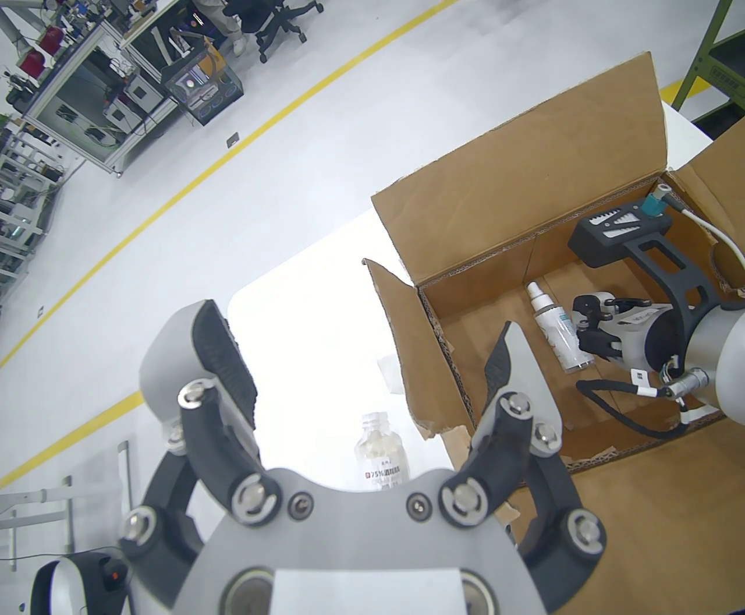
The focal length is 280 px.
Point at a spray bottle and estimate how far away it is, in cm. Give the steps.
Pixel: (554, 327)
Edges: (529, 283), (581, 368)
Span in pixels = sqrt((581 - 529)**2 + (368 - 283)**2) = 100 px
Physical span ~ 13.8 cm
Distance = focal length * physical span / span in pixels = 280 * 13.8 / 100 = 38.6 cm
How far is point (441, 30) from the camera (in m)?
1.632
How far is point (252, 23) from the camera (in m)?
2.204
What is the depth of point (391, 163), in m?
1.455
